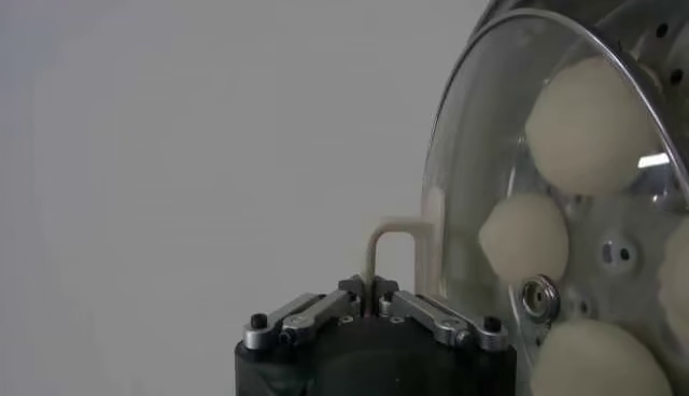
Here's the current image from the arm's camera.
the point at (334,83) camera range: 22.3in
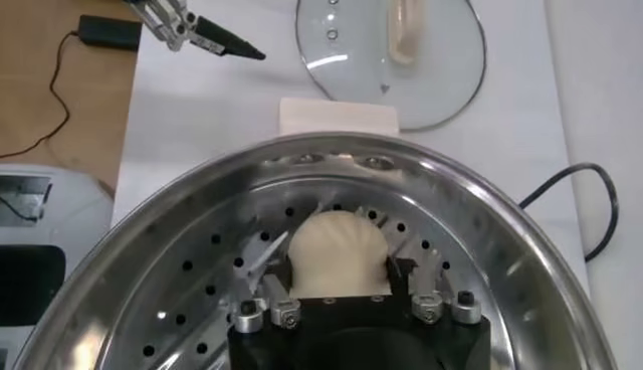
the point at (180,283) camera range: 8.6in
